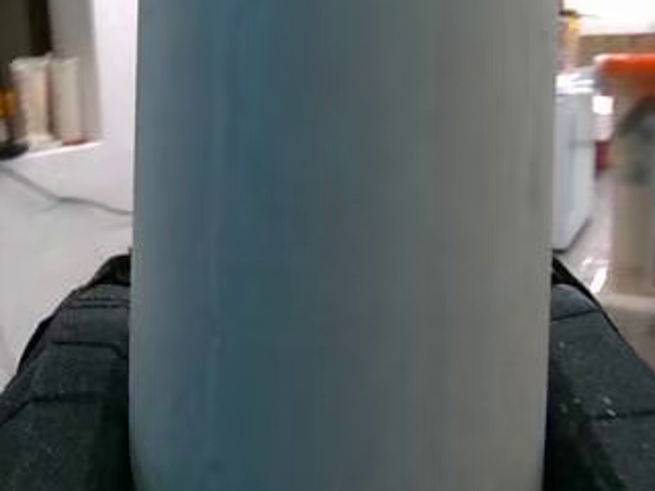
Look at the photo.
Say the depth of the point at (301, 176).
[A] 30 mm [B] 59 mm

B

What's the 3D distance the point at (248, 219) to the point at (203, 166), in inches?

0.2 in.

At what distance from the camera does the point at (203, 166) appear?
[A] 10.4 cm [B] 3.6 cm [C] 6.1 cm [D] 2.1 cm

C

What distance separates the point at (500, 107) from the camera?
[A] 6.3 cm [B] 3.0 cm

A

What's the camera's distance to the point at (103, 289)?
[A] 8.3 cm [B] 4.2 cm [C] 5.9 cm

A

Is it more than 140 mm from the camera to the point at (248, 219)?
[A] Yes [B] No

B

